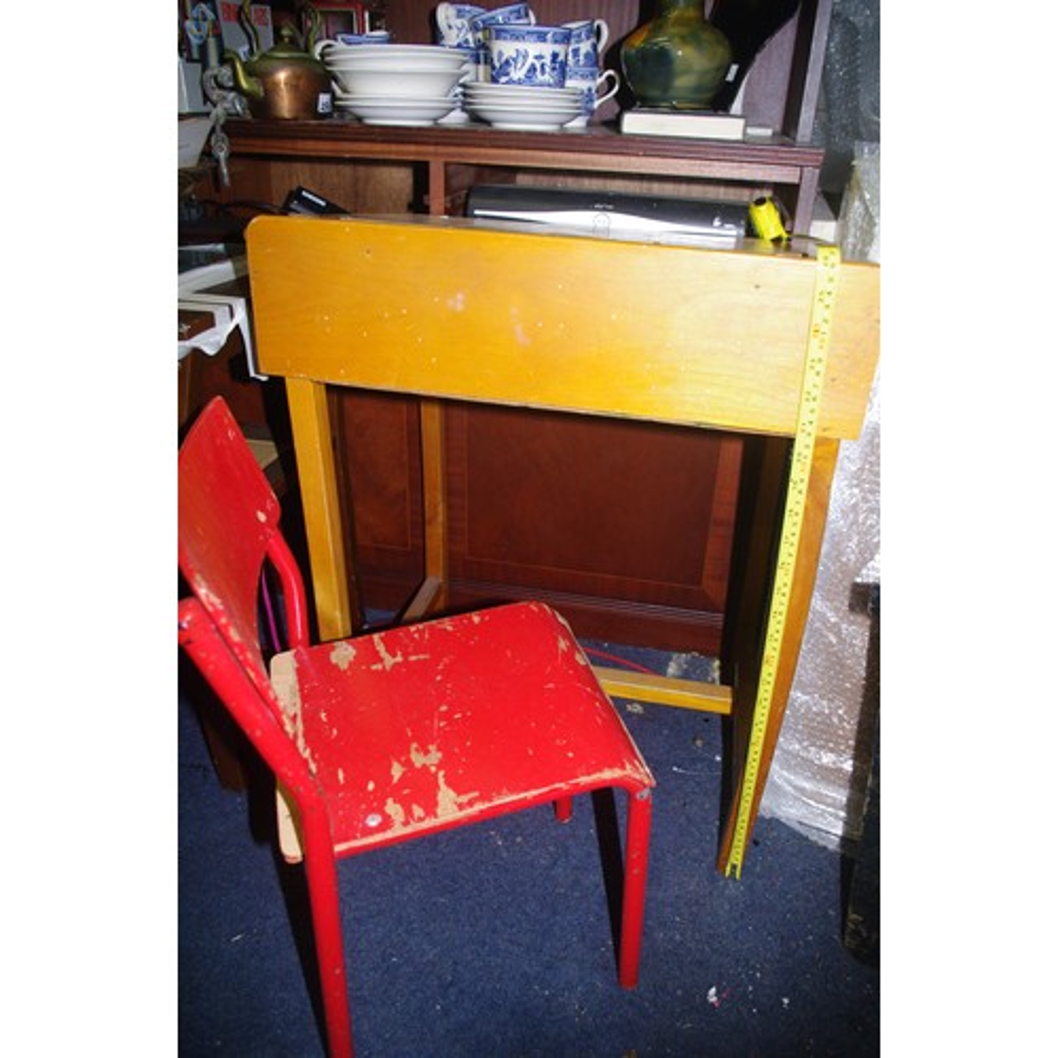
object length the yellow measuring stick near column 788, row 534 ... 0.72m.
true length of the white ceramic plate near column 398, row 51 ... 0.18m.
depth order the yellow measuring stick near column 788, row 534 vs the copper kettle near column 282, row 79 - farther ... The copper kettle.
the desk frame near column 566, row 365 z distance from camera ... 1.27m.
